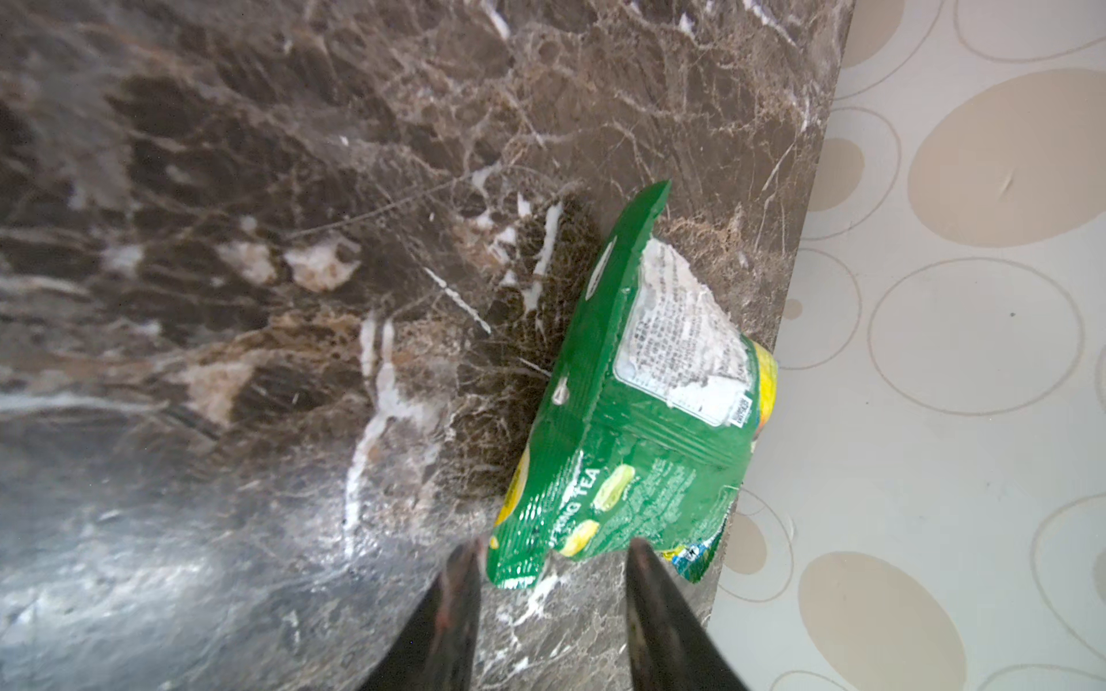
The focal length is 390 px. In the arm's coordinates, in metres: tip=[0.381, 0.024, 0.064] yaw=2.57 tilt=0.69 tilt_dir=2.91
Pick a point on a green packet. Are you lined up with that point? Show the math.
Green packet: pixel (658, 401)
Going straight down, the gripper lands at: (452, 464)
Gap right in the image ≈ 0.059 m
Gap up in the image ≈ 0.020 m
Image right, in the arm's axes = (cos(yaw), sin(yaw)) = (cos(2.57), sin(2.57)) = (-0.841, 0.541)
Image up, in the arm's axes = (-sin(yaw), cos(yaw)) = (-0.541, -0.841)
Move = gap right × image right + gap up × image up = 0.059 × (-0.841, 0.541) + 0.020 × (-0.541, -0.841) = (-0.060, 0.015) m
New position = tip + move = (0.381, 0.024) + (-0.060, 0.015) = (0.321, 0.039) m
Length of the move = √((-0.060)² + 0.015²) = 0.062 m
Lined up (within 0.02 m)? 0.062 ≥ 0.02, so no
